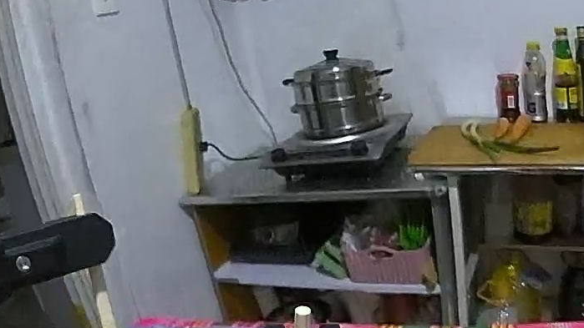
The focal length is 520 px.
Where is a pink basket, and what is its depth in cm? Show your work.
Position in the image: (366, 264)
Edges: (345, 264), (433, 265)
Span in pixels = sqrt((433 - 345)**2 + (265 - 264)**2) = 88 px
Physical span ~ 22.8 cm
Depth = focal length * physical span / span in pixels = 520 * 22.8 / 88 = 134.7 cm
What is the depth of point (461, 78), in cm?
145.4
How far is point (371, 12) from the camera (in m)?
1.508
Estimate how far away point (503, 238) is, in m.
1.424
